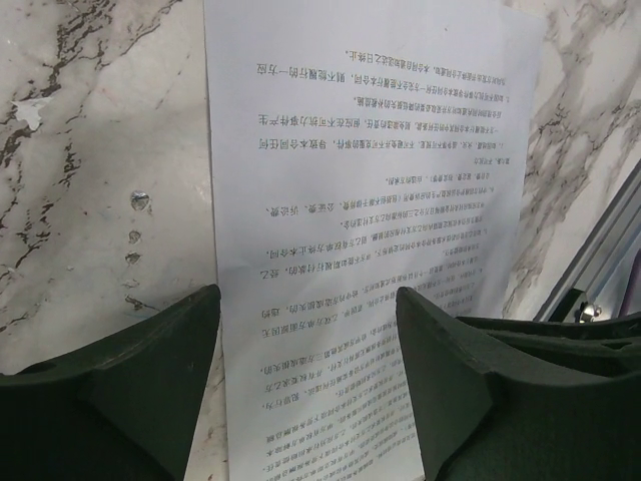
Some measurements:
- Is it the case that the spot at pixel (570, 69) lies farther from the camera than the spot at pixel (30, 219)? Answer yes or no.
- Yes.
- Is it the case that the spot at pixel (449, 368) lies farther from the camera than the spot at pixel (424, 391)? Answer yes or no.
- No.
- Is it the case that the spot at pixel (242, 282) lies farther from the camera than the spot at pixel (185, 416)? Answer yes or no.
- Yes.
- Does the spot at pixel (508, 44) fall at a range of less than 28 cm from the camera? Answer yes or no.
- Yes.
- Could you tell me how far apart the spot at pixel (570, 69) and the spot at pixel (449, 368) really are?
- That's roughly 27.1 cm.
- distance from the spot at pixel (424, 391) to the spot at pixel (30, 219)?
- Estimated: 12.3 cm.
